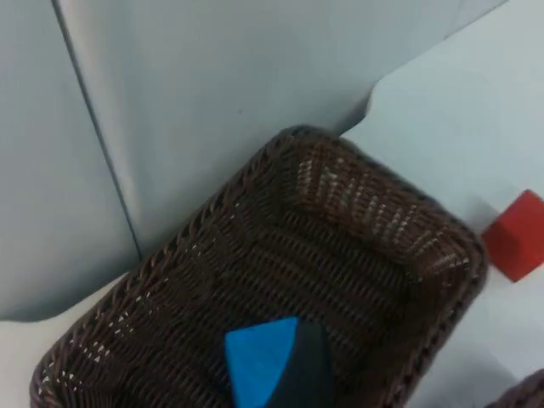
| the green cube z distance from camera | green cube not found |
